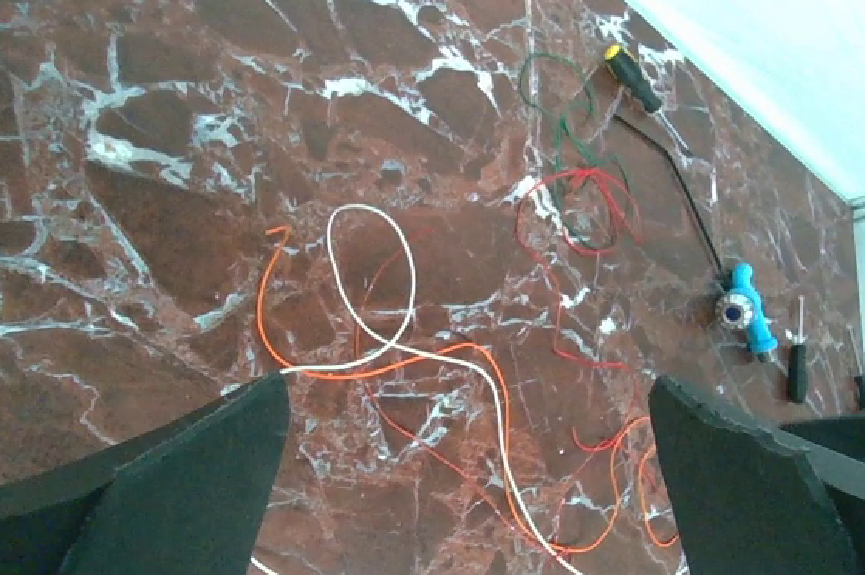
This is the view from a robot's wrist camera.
My fingers vs the tight red coil at (x=574, y=210): how far apart, left to right, in centimetres? A rough figure will do.
Right 10 cm.
Distance the end effector must still advance to come level with the tight red coil at (x=574, y=210), in centimetres? A rough figure will do.
Approximately 32 cm.
